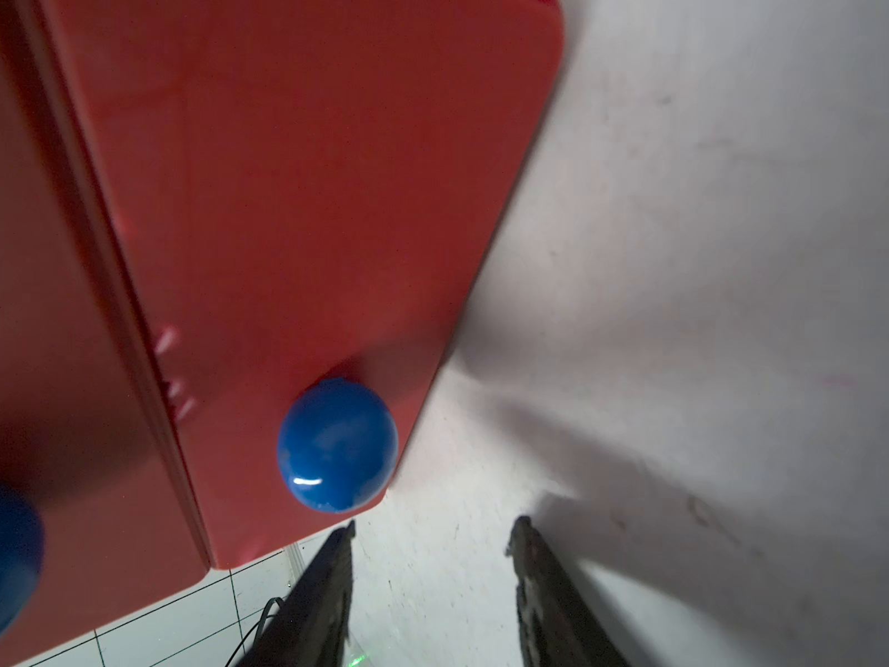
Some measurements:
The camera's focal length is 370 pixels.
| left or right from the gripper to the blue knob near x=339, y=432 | left |
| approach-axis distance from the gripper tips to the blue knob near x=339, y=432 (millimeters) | 8 |
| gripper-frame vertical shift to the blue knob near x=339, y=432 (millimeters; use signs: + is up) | +28 |
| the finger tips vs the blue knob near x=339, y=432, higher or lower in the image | lower |
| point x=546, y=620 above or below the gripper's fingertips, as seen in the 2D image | below |
